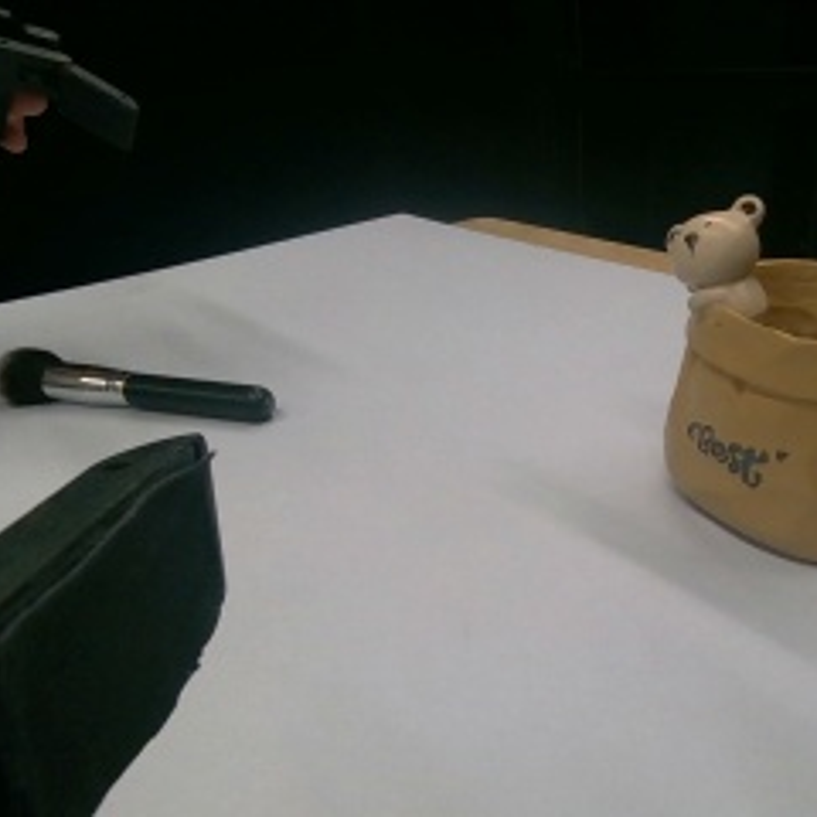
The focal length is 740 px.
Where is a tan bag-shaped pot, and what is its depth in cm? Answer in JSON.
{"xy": [801, 420], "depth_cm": 21.4}
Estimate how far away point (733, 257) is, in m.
0.224
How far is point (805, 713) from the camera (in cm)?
18.5
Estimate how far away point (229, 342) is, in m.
0.444
